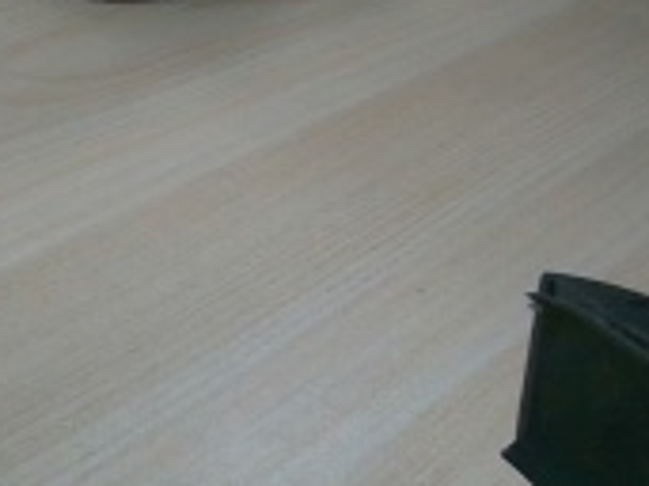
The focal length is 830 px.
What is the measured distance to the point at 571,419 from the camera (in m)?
0.09

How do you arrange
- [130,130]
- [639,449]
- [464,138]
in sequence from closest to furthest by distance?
[639,449]
[130,130]
[464,138]

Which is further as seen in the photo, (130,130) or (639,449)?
(130,130)

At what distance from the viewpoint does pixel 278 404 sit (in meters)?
0.17

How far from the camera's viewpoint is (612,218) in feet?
0.76

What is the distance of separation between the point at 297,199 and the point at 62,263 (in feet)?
0.20

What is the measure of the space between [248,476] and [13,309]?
6.1cm

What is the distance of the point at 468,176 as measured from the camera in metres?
0.23

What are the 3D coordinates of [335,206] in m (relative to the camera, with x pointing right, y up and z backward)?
(0.002, 0.009, -0.213)

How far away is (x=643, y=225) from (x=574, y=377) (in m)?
0.16

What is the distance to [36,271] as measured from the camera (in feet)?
0.58

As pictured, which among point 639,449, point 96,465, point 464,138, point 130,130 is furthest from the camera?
point 464,138

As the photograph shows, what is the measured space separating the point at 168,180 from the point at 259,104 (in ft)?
0.14

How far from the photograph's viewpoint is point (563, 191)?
0.23 meters

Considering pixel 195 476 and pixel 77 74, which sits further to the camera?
pixel 77 74

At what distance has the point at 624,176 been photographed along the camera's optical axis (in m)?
0.24

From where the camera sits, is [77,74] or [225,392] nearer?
[225,392]

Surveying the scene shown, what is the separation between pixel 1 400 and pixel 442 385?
8.9cm

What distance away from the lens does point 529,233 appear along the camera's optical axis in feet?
0.72

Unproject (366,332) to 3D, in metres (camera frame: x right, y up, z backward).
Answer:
(0.008, -0.019, -0.184)

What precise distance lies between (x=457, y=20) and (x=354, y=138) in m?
0.08

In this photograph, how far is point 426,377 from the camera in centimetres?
17.8

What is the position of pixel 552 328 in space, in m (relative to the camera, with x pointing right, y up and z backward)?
(0.021, -0.008, -0.085)
